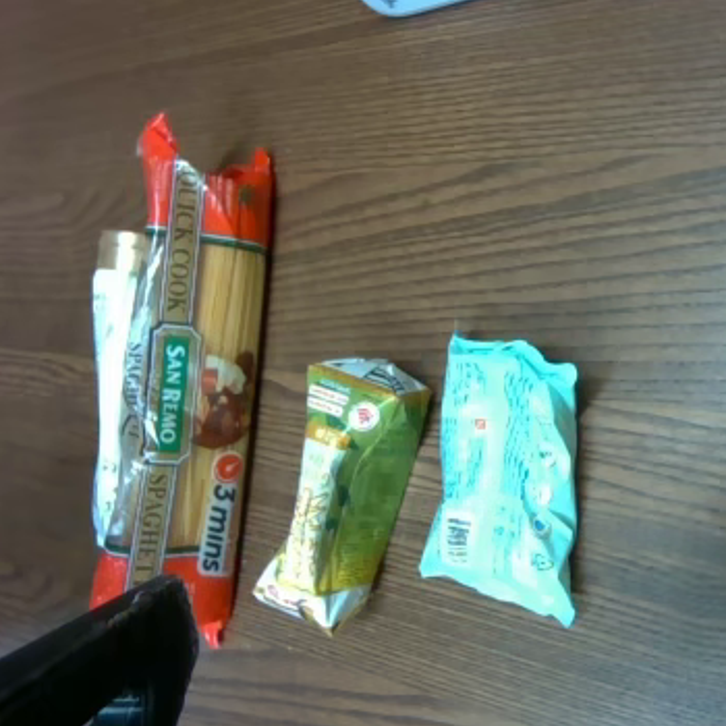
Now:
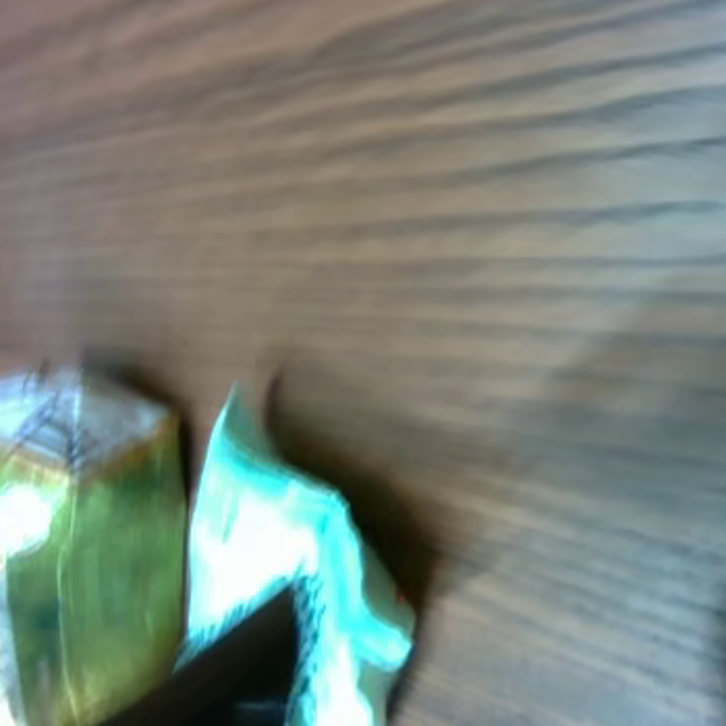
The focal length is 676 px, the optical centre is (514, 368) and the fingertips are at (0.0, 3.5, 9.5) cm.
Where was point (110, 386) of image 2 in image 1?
[400, 369]
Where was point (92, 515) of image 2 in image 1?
[398, 420]
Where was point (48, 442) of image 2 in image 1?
[381, 382]
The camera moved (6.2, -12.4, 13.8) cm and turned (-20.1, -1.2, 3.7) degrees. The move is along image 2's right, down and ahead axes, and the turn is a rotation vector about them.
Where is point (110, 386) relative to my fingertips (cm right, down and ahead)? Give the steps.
In image 1: (400, 369)
Lens distortion: small
With the camera's turn undone = (400, 369) rotated by (20.1, 1.2, -3.7) degrees = (400, 130)
Shift in x = 400 - 110 = 290 px
Pixels from centre = 400 - 514 = -114 px
Depth = (focal length · move right - pixels from centre · move ahead) / shift = (676 · 6.2 - (-114) · 13.8) / 290 = (4191.2 - (-1573.2)) / 290 = 5764.4 / 290 = 19.9 cm
Right of the camera = (x - centre x) · depth / focal length = (110 - 514) · 19.9 / 676 = -11.9 cm
Down from the camera = (y - centre y) · depth / focal length = (386 - 368) · 19.9 / 676 = 0.5 cm
Offset = (right, down, depth) - fingertips = (-11.9, 0.5, 19.9) - (0.0, 3.5, 9.5) = (-11.9, -3.0, 10.4) cm
Between the fingers? no
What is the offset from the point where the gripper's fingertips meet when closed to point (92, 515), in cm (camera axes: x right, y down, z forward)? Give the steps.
In image 1: (398, 420)
Lens distortion: small
With the camera's turn undone = (398, 420) rotated by (20.1, 1.2, -3.7) degrees = (405, 186)
Shift in y = 186 - 515 = -329 px
Pixels from centre = 186 - 368 = -182 px
Depth = (focal length · move down - pixels from centre · move ahead) / shift = (676 · (-12.4) - (-182) · 13.8) / (-329) = (-8382.4 - (-2511.6)) / (-329) = -5870.8 / (-329) = 17.8 cm
Right of the camera ≈ -11.3 cm
Down from the camera ≈ 3.9 cm
Offset = (right, down, depth) - fingertips = (-11.3, 3.9, 17.8) - (0.0, 3.5, 9.5) = (-11.3, 0.4, 8.3) cm
Between the fingers? no
